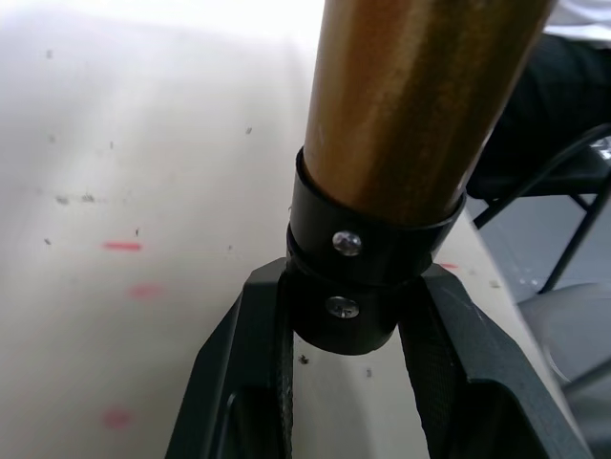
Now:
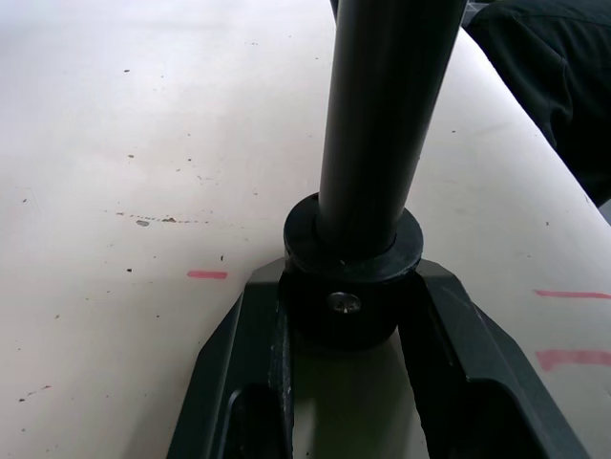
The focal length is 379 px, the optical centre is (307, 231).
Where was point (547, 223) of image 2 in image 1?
hidden
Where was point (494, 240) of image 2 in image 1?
hidden
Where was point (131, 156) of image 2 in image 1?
[51, 138]
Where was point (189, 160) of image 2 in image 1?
[111, 144]
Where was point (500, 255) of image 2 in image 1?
hidden
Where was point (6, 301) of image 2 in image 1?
out of view
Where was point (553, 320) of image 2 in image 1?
hidden
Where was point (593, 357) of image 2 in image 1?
hidden
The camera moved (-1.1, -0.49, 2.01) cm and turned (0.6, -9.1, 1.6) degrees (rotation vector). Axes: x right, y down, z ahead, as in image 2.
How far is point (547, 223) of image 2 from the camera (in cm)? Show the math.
Match in image 1: hidden, so can't triangulate
Depth ≈ 12.7 cm
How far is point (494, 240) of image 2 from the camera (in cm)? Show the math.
Match in image 1: hidden, so can't triangulate
Depth ≈ 12.2 cm
